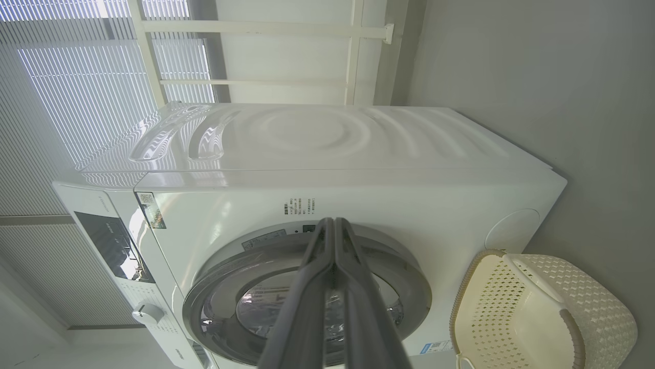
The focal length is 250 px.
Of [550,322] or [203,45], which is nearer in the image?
[550,322]

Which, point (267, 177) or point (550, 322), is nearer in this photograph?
point (267, 177)

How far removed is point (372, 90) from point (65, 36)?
1.461 metres

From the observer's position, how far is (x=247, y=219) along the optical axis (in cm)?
39.2

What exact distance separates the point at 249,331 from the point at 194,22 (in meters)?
1.192

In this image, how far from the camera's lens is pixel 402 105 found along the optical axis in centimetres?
111.5

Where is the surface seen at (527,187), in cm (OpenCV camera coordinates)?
(34.2, -2.9, 41.7)

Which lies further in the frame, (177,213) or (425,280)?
(425,280)

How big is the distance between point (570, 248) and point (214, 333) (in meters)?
0.696

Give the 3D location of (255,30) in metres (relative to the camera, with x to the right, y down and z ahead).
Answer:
(-0.305, -0.750, 1.058)

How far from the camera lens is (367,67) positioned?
1217mm

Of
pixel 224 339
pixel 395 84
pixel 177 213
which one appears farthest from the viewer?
pixel 395 84

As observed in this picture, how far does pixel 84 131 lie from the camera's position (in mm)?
1301

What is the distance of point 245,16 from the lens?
106.2 cm

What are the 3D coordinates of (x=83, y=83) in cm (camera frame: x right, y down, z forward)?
(-120.5, -60.1, 118.2)

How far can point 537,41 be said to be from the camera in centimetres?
48.9

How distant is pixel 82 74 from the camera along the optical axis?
1.159 meters

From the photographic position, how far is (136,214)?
1.251 feet

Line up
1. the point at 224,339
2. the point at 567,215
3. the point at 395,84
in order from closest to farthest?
the point at 567,215, the point at 224,339, the point at 395,84

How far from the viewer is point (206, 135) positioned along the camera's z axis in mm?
526

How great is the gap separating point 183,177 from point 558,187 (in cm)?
63.6

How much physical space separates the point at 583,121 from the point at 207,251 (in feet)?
2.238

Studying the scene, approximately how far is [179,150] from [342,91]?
3.192 ft
